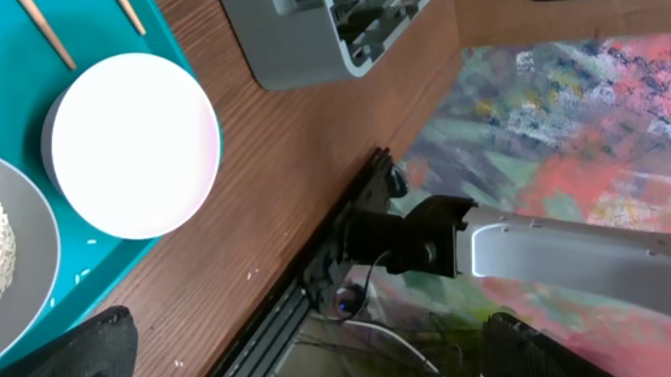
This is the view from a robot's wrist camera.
Suppose a camera move to centre the white bowl at pixel [131, 128] is too large. Which side of centre will the white bowl at pixel [131, 128] end up on, left or right? Format: JSON
Answer: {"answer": "right"}
Want the white bowl at pixel [131, 128] farther from the image centre? Push it from which side, right or left? Format: JSON
Answer: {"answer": "right"}
